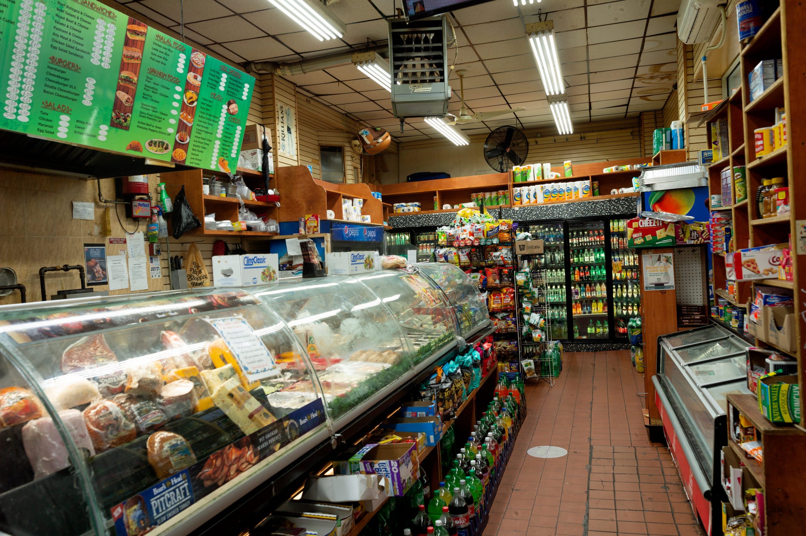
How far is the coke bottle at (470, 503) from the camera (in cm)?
324.4
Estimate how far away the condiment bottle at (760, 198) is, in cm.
275.0
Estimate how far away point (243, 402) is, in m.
1.78
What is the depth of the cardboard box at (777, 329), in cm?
241.4
